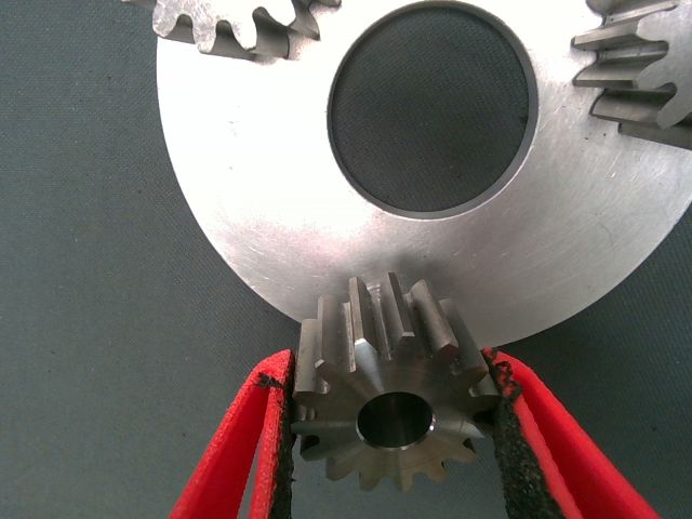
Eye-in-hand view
Operator: How far does the camera sit from the point at (596, 372)?
Robot: 5.4 in.
Operator: Please determine how far apart the smaller gear located at (391, 403) and the point at (197, 44) are.
Robot: Somewhere around 3.1 in.
Operator: Q: distance between the point at (396, 435) and the point at (377, 138)?
Robot: roughly 2.9 in
Operator: In this picture, how far from the camera is the smaller gear located at (391, 403)?
Robot: It's roughly 3.4 in from the lens.
Operator: How far off is the point at (288, 218) from whoever took this picture?
Robot: Approximately 4.6 in.
